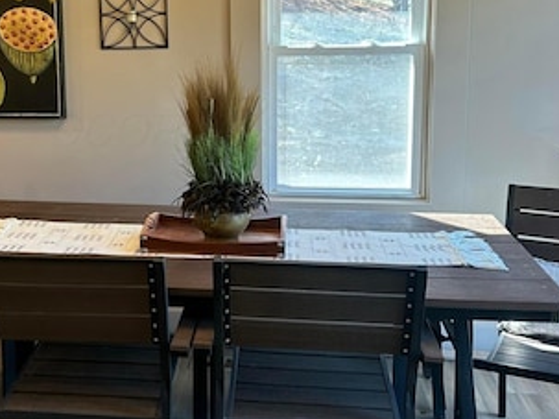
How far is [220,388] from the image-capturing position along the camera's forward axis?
6.06ft

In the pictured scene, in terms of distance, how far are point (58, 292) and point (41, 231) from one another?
24.8 inches

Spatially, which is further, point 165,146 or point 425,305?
point 165,146

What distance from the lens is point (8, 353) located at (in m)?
2.26

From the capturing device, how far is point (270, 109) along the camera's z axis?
310cm

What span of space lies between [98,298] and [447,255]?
3.41 ft

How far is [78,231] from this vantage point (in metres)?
2.30

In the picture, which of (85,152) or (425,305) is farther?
(85,152)

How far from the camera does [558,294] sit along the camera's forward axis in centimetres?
198

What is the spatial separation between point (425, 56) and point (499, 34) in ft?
0.95

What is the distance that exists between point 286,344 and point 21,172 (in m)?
1.83

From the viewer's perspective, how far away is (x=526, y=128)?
3091 millimetres

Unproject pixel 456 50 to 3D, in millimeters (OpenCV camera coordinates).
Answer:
(700, -642, 2979)

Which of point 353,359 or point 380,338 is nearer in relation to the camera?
point 380,338

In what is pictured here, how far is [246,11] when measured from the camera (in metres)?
2.93

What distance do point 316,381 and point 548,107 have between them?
1.65m

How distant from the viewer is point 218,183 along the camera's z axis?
211 cm

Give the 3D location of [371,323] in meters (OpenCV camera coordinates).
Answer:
(0.20, 0.26, 1.76)

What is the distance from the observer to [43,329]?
175 centimetres

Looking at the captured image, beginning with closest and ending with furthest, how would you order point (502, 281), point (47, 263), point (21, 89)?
1. point (47, 263)
2. point (502, 281)
3. point (21, 89)

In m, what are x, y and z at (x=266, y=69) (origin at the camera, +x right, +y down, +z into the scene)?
(-0.06, -0.60, 3.04)

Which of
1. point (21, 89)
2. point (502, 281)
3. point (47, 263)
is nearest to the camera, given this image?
point (47, 263)

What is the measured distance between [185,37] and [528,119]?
1435 mm
